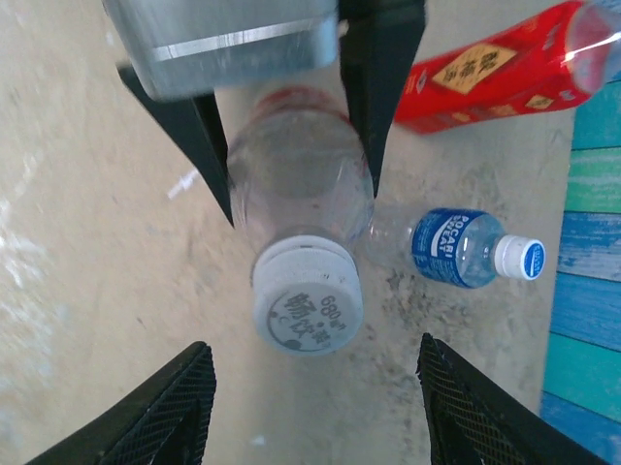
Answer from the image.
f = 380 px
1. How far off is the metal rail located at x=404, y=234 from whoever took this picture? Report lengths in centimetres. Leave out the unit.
not found
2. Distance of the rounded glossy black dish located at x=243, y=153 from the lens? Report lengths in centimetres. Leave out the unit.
not in this picture
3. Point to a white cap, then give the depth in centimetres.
x=308, y=295, 9.7 cm
